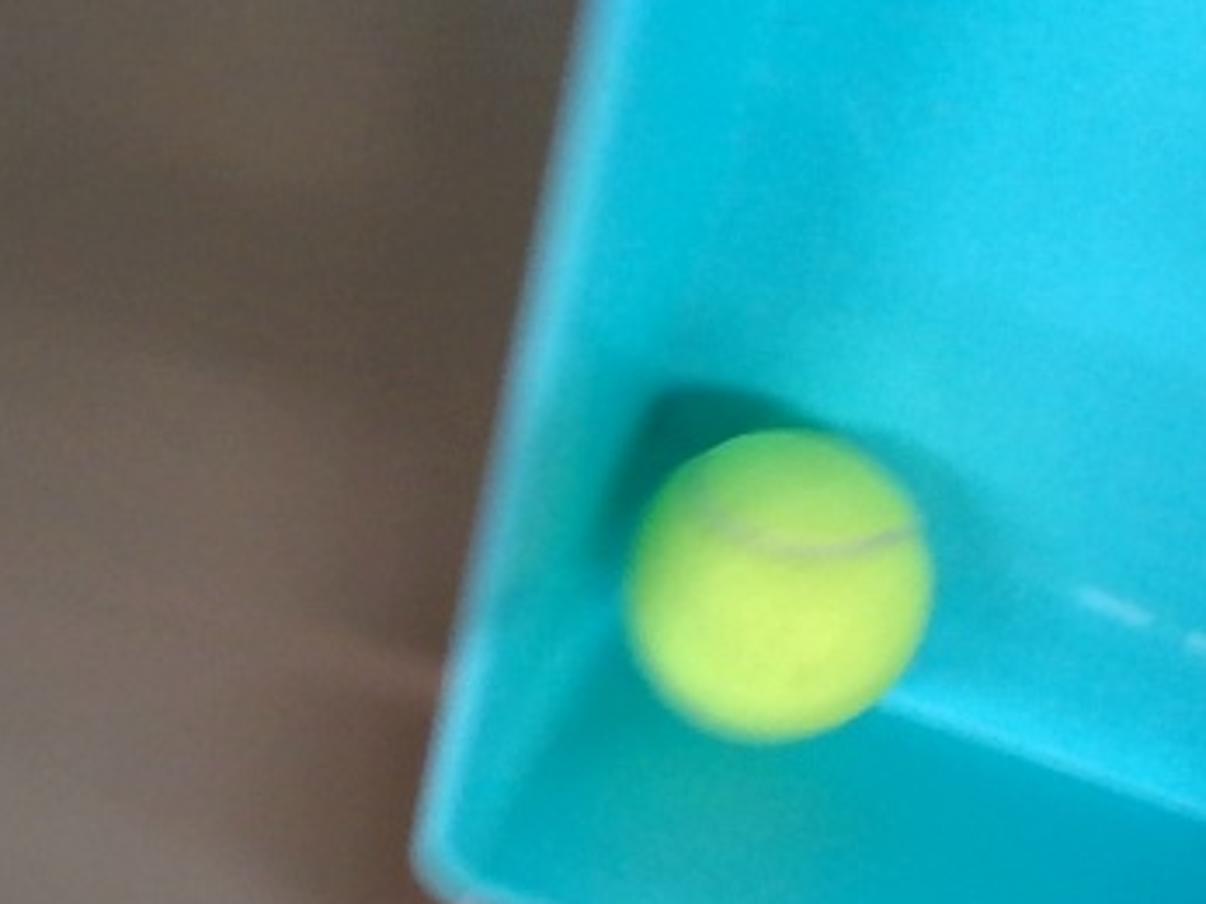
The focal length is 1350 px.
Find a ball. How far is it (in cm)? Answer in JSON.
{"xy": [776, 585], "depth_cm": 26.6}
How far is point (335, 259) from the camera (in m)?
0.298
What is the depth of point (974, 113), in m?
0.255
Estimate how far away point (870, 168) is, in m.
0.265
